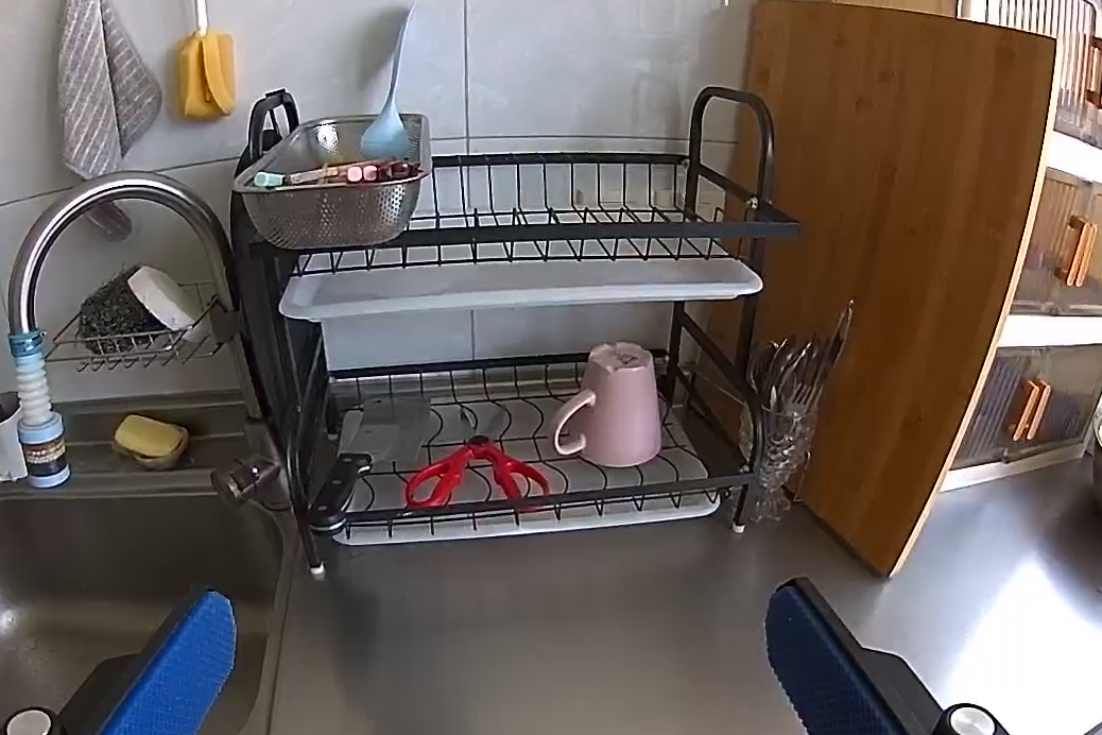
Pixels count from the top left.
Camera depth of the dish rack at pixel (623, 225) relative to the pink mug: closer.
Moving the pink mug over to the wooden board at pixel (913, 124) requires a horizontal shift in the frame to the right.
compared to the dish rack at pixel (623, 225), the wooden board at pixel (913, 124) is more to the right in this shot.
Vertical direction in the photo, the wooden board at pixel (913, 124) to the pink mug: down.
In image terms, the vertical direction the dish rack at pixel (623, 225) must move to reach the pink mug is down.
